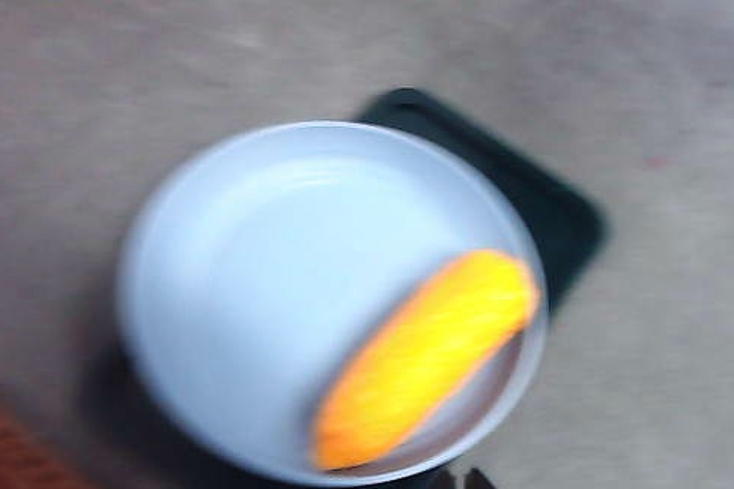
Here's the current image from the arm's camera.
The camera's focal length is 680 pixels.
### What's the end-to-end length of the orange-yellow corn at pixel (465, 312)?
Around 12.9 centimeters, longest side.

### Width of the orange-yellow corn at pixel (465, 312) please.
4.4 centimeters wide.

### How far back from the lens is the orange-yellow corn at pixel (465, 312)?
Close to 30.9 centimeters.

